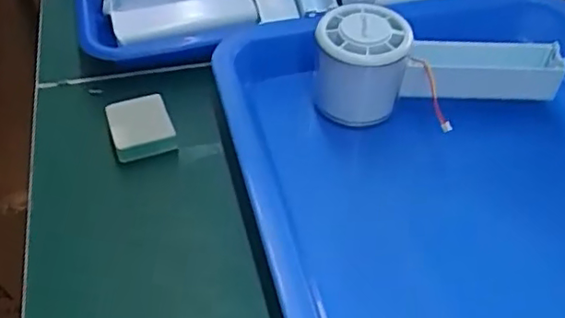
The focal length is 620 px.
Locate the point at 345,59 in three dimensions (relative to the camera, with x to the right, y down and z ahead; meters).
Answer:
(0.037, -0.058, 0.361)

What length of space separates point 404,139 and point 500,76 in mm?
72

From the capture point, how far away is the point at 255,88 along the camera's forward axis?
1.408ft

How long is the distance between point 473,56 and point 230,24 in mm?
166

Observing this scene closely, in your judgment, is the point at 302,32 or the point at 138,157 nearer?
the point at 138,157

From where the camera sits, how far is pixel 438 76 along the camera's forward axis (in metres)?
0.384

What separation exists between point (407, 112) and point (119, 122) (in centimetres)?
18.3

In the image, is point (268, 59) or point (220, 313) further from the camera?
point (268, 59)

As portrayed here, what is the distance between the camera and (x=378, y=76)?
1.204 ft

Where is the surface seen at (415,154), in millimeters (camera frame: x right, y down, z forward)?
(89, -3, 419)

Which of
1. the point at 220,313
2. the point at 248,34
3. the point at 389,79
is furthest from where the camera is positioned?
the point at 248,34

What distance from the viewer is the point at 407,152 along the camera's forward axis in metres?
0.418

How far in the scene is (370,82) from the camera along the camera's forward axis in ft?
1.211

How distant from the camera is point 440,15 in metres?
0.436

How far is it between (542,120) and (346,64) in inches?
5.54

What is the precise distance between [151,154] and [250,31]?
0.109 meters

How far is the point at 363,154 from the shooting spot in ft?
1.377

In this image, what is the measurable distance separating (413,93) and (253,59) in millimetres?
108

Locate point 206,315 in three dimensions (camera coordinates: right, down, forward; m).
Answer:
(-0.039, 0.081, 0.320)

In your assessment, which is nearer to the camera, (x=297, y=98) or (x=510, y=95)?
(x=510, y=95)

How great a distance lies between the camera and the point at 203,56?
1.394 ft

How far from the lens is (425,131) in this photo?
409 millimetres

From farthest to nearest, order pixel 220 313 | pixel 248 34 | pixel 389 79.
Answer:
pixel 248 34
pixel 389 79
pixel 220 313
